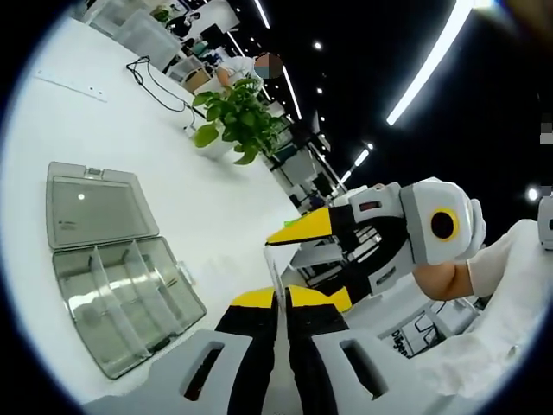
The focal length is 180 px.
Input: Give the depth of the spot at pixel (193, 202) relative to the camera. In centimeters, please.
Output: 39.0 cm.
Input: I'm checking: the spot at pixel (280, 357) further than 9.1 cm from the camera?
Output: Yes.
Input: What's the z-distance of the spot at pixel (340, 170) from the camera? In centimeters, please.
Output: 558.9 cm.
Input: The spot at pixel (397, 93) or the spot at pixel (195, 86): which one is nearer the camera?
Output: The spot at pixel (397, 93).
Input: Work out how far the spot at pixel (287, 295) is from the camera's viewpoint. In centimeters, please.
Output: 9.9 cm.
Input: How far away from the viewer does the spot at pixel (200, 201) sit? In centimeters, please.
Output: 41.8 cm.
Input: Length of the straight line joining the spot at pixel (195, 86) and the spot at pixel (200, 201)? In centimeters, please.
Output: 431.6 cm.
